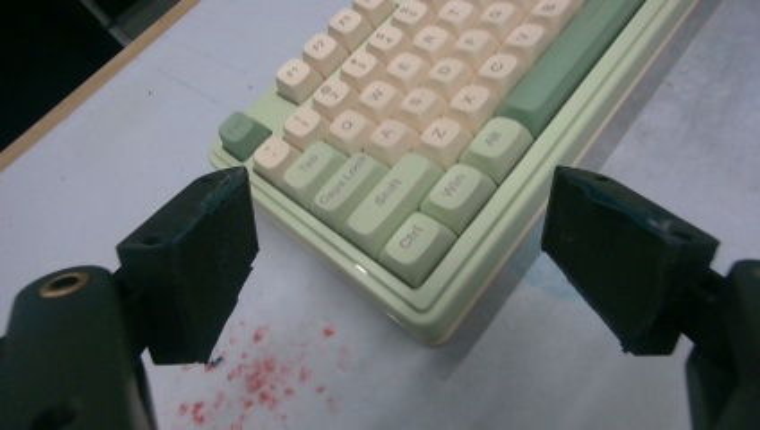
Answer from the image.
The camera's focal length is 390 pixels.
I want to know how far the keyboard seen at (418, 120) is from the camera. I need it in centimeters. around 15.5cm
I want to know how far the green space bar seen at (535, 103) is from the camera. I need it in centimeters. around 14.0cm
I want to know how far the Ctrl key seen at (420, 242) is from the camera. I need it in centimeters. around 12.6cm
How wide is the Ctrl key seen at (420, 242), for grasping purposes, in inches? around 0.6in
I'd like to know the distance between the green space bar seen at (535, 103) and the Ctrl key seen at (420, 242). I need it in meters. around 0.067m
